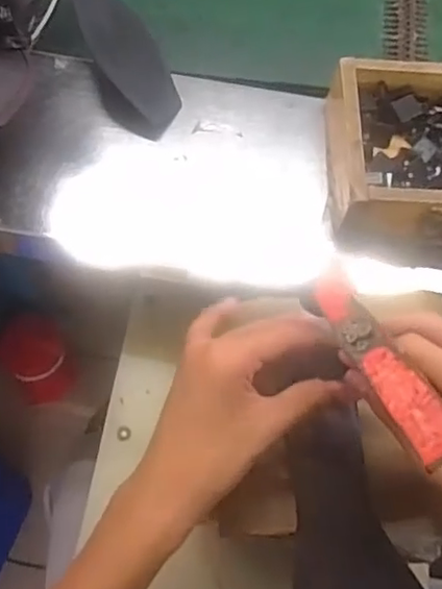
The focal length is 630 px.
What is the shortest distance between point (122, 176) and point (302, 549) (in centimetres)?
32.1

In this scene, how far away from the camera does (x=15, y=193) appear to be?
526mm

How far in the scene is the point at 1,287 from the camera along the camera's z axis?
3.634 feet

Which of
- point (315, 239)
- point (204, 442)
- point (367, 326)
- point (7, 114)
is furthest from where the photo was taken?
point (315, 239)

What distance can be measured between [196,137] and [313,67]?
0.499 feet

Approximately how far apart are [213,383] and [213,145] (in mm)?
266

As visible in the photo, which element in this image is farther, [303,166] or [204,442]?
[303,166]

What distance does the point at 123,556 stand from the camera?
1.124ft

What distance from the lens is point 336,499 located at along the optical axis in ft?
1.352

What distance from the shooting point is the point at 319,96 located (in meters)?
0.606

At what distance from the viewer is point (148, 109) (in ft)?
1.801

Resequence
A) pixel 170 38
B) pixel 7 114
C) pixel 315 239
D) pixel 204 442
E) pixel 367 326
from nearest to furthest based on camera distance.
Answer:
pixel 367 326
pixel 204 442
pixel 7 114
pixel 315 239
pixel 170 38

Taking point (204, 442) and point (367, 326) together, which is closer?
point (367, 326)

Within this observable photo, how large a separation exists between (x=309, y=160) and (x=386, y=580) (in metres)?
0.325

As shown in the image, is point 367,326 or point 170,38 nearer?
point 367,326

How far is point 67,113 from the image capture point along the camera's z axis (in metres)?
0.555

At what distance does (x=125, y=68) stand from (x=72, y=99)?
0.197ft

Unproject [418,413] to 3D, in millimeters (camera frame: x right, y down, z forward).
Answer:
(84, 49, 281)

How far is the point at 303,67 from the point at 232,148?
13.4 centimetres

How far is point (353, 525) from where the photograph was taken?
411mm

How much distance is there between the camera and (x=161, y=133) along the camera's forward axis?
21.79 inches

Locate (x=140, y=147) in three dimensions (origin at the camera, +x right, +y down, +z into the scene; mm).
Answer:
(-73, -133, 549)

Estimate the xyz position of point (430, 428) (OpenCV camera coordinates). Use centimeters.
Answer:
(8.7, 5.4, 27.6)
